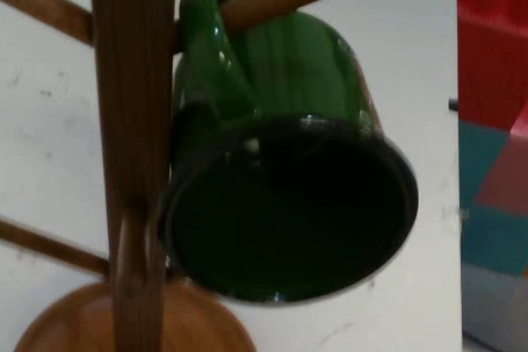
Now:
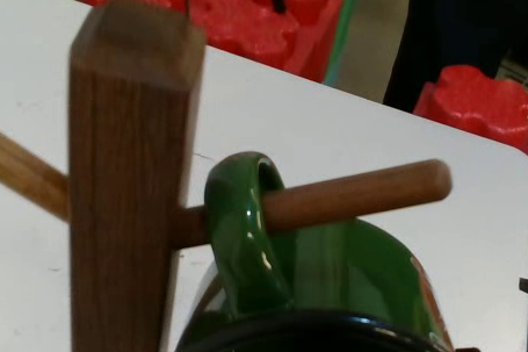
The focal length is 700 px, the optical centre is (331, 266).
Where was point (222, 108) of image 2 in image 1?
out of view
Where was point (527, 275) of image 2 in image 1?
[455, 97]
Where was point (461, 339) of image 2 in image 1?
hidden
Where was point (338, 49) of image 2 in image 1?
out of view
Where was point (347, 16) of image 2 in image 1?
out of view
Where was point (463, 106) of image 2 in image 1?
out of view
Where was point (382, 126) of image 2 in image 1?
out of view
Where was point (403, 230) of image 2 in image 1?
hidden
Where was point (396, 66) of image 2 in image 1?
out of view
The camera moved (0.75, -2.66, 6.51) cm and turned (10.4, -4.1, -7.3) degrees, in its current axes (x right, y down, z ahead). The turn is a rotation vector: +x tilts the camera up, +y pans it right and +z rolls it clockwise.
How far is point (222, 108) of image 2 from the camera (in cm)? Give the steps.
Same point in image 1: out of view, so can't triangulate
Depth ≈ 65.6 cm
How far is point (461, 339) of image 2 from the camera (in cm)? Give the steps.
Same point in image 1: hidden, so can't triangulate
Depth ≈ 52.7 cm
